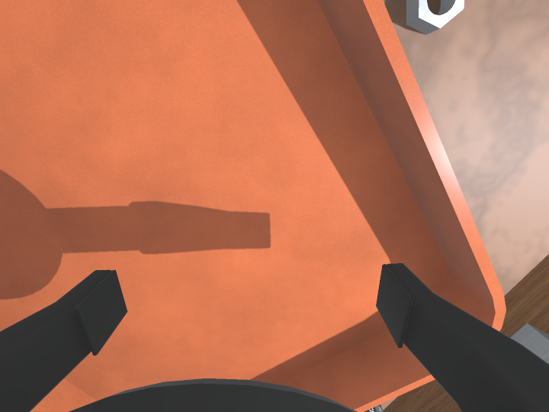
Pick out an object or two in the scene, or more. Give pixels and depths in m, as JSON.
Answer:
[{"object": "nut", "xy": [429, 20], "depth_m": 0.109}, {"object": "tray", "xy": [227, 191], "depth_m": 0.139}]

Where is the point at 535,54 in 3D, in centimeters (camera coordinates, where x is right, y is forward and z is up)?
(12.8, 12.4, 7.4)

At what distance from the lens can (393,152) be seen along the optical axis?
0.13 metres

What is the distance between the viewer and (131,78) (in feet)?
0.39

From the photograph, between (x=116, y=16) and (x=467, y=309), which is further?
(x=467, y=309)

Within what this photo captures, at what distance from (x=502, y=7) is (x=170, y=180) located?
0.18 meters

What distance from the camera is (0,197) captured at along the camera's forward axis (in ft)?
0.44

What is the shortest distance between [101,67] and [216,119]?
5.5 centimetres

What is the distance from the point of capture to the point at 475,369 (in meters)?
0.07

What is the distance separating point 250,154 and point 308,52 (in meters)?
0.05

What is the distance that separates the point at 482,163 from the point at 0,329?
12.35 inches

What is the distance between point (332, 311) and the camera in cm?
17.2

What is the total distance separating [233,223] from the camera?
5.75 inches

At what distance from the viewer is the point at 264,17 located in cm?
11.2

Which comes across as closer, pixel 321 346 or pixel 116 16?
pixel 116 16

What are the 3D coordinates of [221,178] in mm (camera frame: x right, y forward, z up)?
(-28, 137, 15)

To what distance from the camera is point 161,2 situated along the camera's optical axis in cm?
10.8

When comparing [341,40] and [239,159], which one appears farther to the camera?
[239,159]
